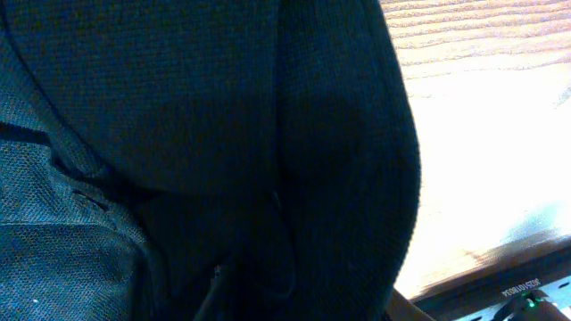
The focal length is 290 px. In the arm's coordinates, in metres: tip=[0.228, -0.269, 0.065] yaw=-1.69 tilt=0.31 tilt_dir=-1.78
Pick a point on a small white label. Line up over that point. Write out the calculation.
Small white label: pixel (530, 284)
Where the gripper would land: (243, 159)
Gap right in the image ≈ 0.277 m
Gap up in the image ≈ -0.169 m
Image right, in the arm's axes = (cos(yaw), sin(yaw)) = (cos(-1.69), sin(-1.69)) = (-0.119, -0.993)
Image up, in the arm's axes = (-sin(yaw), cos(yaw)) = (0.993, -0.119)
Move = gap right * image right + gap up * image up = 0.277 * (-0.119, -0.993) + (-0.169) * (0.993, -0.119) = (-0.201, -0.255) m
New position = tip + move = (0.228, -0.269) + (-0.201, -0.255) = (0.027, -0.524) m
Length of the move = sqrt((-0.201)^2 + (-0.255)^2) = 0.325 m
Lined up to begin with (within 0.02 m)? 0.325 >= 0.02, so no
